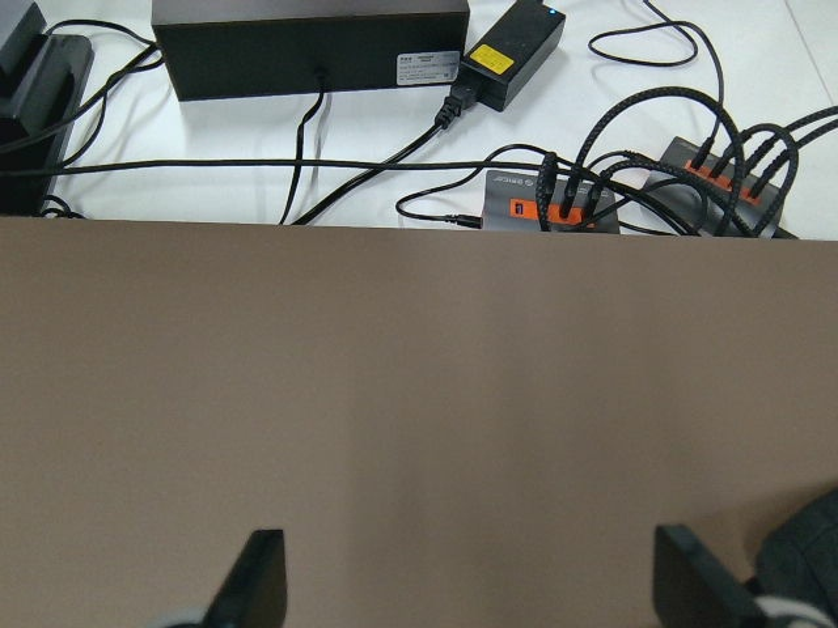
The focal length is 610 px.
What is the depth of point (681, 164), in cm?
45.7
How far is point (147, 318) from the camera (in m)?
0.315
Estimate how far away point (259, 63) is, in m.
0.456
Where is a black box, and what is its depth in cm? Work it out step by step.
Pixel: (228, 49)
Edges: (163, 50), (461, 50)
Span in pixels = 461 - 163 = 298 px
True span ≈ 22.0 cm
Distance from the camera = focal length * true span / span in pixels = 610 * 22.0 / 298 = 45.0 cm
